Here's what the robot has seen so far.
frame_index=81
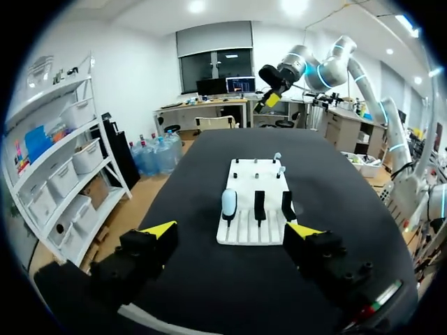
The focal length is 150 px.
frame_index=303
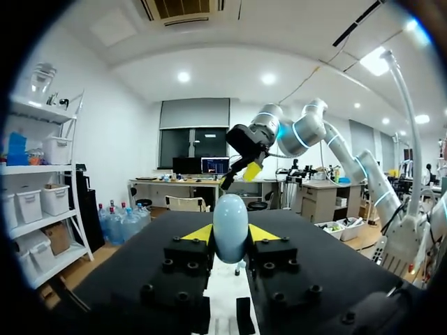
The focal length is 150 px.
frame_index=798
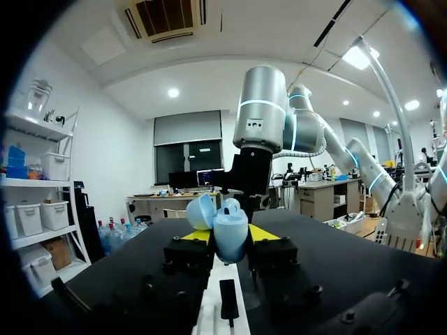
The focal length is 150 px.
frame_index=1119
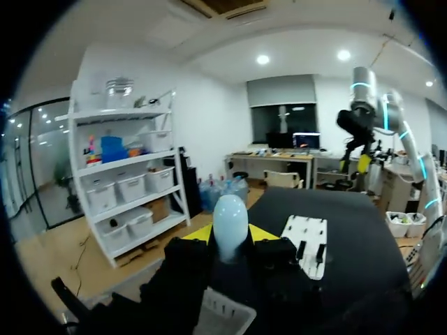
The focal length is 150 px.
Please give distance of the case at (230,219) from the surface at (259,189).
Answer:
284.3 cm.
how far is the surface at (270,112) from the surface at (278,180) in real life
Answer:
204.6 cm.
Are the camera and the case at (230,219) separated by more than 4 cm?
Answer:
Yes.
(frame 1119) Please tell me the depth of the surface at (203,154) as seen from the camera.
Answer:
256.4 cm.
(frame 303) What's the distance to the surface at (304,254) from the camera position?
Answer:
31.2 cm.
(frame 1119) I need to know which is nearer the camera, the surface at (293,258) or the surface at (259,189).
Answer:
The surface at (293,258).
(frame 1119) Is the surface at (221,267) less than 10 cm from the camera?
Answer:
No.
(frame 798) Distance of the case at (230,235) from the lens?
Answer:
10.5 cm.
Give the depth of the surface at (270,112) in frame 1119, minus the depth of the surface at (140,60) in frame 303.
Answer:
181.1 cm.
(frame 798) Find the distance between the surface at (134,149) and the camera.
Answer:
259.4 cm.
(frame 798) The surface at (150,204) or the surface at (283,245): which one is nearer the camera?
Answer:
The surface at (283,245).
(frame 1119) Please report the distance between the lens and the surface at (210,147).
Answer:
268.3 cm.
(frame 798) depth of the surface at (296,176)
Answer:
195.5 cm.
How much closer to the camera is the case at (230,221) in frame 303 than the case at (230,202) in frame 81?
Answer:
17.3 cm.
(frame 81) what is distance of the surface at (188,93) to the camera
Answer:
279.0 cm.
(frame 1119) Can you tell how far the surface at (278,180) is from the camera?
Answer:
172.2 cm.
